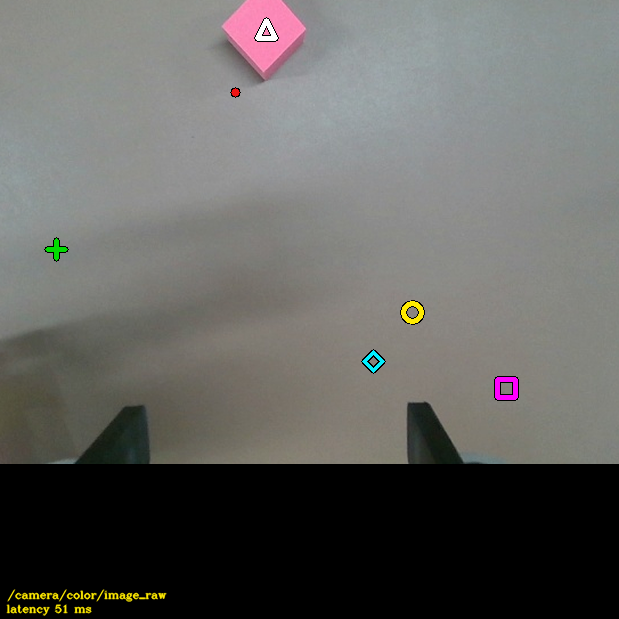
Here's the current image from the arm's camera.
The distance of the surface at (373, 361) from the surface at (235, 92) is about 37.4 cm.
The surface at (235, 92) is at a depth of 50.2 cm.
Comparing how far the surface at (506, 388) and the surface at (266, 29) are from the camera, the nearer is the surface at (266, 29).
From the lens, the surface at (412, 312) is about 56.1 cm away.
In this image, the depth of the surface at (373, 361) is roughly 57.3 cm.
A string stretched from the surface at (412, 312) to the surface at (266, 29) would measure 37.0 cm.
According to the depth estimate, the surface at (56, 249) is 52.7 cm from the camera.
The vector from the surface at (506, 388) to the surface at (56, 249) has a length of 60.7 cm.
